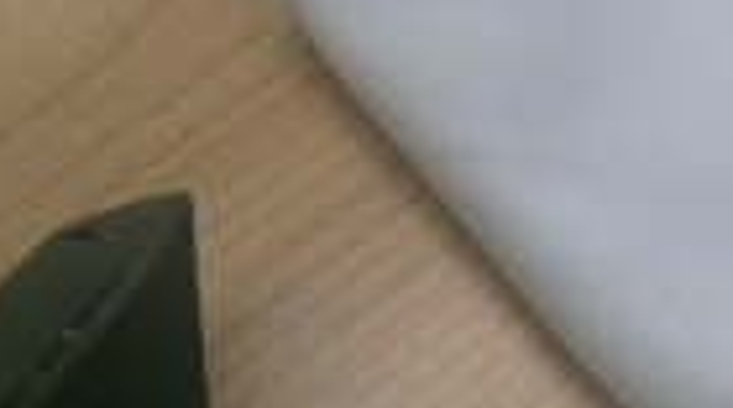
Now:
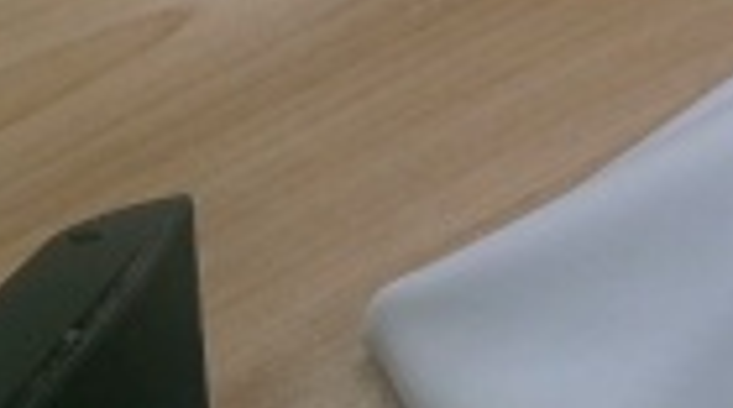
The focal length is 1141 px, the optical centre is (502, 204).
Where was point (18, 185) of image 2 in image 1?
out of view
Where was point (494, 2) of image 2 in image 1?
out of view
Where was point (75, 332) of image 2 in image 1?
on the gripper
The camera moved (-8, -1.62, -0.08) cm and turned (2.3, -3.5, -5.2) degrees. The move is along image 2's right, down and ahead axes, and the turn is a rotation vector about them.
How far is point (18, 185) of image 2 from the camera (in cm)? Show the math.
Match in image 1: out of view, so can't triangulate
Depth by eye ≈ 12.7 cm
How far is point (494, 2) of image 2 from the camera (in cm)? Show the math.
Match in image 1: out of view, so can't triangulate
Depth by eye ≈ 14.1 cm
